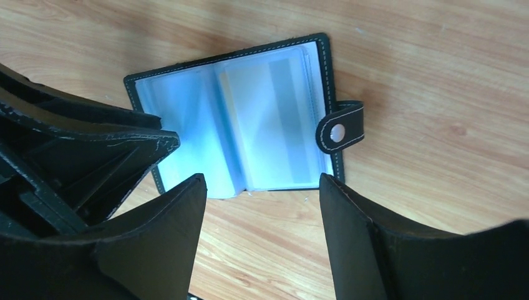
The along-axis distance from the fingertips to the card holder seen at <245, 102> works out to 6 centimeters.
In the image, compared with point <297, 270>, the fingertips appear higher.
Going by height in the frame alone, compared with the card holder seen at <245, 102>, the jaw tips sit lower.
